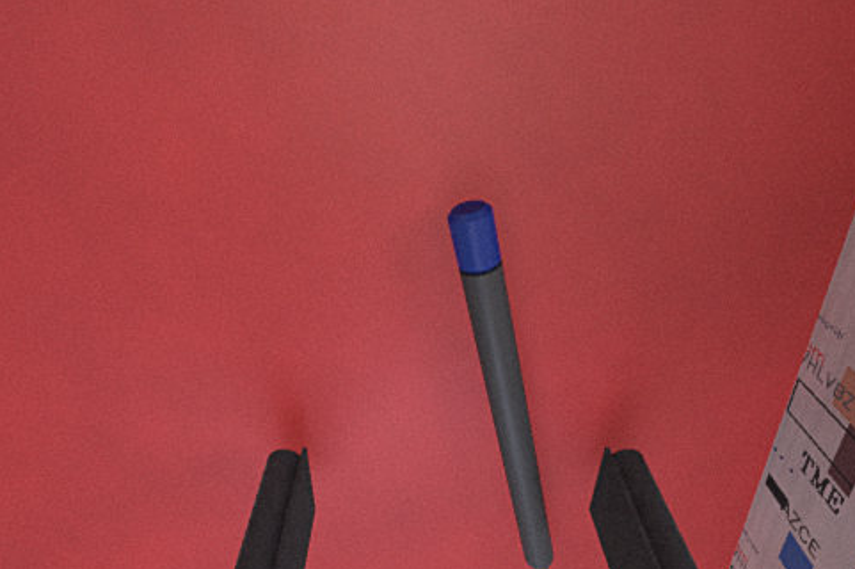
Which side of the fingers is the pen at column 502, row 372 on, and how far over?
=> I'd say 0.8 cm right.
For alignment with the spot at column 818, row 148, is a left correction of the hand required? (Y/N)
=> N
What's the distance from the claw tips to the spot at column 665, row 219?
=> Roughly 7.2 cm.
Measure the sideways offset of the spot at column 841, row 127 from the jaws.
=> My estimate is 6.1 cm right.
